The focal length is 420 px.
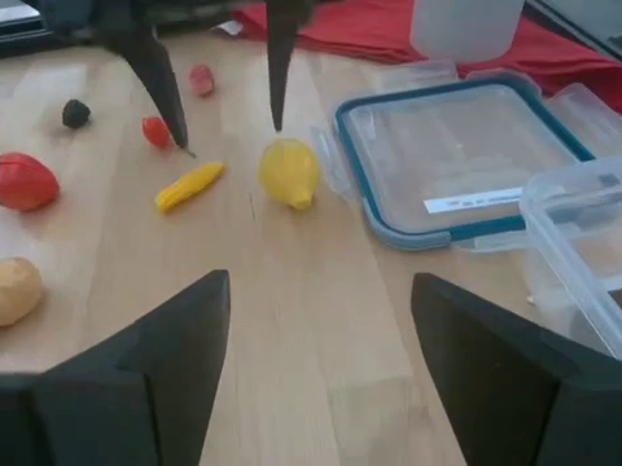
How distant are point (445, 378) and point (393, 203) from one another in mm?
211

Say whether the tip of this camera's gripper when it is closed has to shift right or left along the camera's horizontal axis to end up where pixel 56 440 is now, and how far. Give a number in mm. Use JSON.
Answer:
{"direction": "left", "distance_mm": 26}

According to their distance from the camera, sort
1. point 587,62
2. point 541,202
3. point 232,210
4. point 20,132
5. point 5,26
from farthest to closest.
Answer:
point 5,26
point 20,132
point 587,62
point 232,210
point 541,202

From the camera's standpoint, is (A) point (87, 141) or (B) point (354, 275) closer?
(B) point (354, 275)

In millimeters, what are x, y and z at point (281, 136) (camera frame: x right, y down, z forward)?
(-26, -83, 364)

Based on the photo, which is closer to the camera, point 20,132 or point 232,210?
point 232,210

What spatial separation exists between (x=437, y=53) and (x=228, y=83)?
0.21 m

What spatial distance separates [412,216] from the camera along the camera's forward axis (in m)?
0.29

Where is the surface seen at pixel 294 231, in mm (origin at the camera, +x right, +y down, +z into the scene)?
(-12, -1, 294)

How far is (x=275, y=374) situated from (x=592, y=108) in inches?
12.04

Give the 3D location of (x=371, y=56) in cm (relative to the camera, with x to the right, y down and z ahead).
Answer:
(6.1, -18.2, 43.7)

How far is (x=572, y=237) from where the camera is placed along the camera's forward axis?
276 mm

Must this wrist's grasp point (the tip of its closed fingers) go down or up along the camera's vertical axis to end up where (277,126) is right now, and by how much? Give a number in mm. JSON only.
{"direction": "up", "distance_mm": 89}

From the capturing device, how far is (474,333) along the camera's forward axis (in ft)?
0.27

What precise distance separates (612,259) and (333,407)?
0.627 ft

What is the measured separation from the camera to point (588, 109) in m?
0.33

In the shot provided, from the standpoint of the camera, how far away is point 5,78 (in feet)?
1.57

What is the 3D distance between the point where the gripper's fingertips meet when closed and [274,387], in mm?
129

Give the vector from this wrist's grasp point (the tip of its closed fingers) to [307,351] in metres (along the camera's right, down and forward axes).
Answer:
(-0.005, 0.047, 0.124)

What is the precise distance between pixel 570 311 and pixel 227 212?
0.22 m

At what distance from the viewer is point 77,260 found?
28.6cm

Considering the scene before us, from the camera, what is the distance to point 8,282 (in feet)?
0.77

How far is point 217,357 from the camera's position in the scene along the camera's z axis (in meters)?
0.09

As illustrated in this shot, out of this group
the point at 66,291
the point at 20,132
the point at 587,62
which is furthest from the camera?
the point at 20,132

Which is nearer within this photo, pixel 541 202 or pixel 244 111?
pixel 541 202

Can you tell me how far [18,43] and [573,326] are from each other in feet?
2.12

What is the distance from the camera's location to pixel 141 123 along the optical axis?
0.39 meters
